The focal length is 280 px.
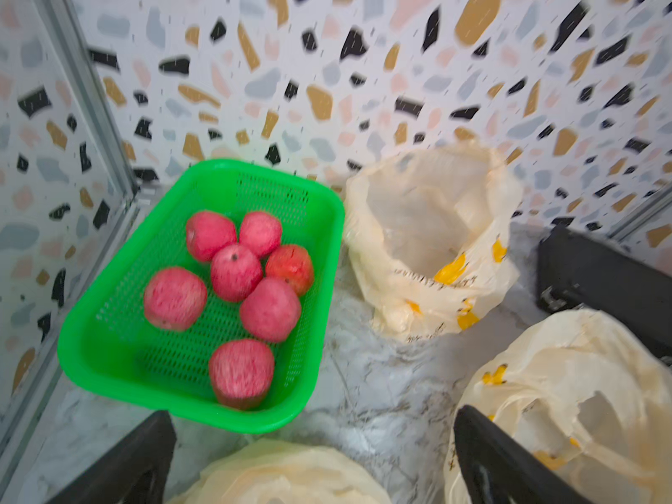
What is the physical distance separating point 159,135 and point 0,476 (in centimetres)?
48.1

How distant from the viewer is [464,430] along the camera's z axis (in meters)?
0.086

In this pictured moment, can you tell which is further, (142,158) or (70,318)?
(142,158)

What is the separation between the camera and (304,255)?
0.409 m

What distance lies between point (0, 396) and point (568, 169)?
103.0cm

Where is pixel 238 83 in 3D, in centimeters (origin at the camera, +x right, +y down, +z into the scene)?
(-16.2, -25.7, 45.7)

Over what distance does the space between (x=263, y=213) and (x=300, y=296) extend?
0.452ft

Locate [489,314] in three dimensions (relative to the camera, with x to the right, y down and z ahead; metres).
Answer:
(0.269, 0.106, 0.520)

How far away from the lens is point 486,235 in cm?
41.9

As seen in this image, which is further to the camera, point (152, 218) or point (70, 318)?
point (152, 218)

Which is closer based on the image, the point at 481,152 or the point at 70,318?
the point at 70,318

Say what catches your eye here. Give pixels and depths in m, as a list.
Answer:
- green perforated plastic basket (91,340): 0.271 m

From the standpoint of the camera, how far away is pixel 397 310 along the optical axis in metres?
0.404

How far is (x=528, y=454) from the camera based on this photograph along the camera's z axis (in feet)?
0.230

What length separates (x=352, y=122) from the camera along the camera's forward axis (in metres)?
0.526

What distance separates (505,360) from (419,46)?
1.432ft

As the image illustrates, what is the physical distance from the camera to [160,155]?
0.523 meters

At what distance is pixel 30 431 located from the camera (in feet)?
0.917
